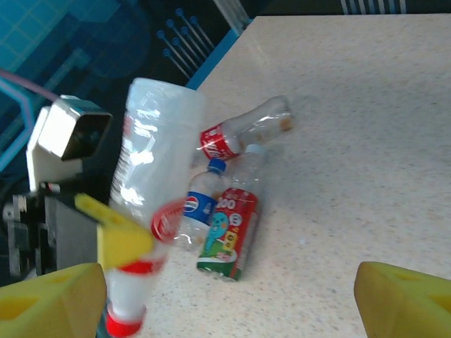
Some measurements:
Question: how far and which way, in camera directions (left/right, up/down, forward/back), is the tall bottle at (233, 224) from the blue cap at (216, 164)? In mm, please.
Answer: Right 26 mm, down 82 mm, back 101 mm.

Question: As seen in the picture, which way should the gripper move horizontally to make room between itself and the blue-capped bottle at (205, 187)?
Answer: Right.

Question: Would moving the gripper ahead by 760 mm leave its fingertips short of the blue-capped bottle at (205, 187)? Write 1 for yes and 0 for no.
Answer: 0

